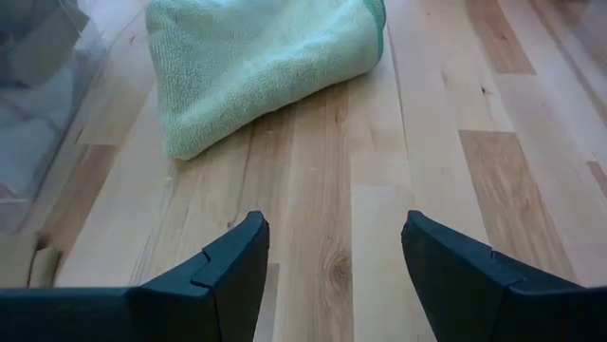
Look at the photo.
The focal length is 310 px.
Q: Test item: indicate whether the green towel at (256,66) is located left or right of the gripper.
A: left
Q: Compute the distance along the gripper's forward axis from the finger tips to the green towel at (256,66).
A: 6.0 in
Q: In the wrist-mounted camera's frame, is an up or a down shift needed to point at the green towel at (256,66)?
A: up
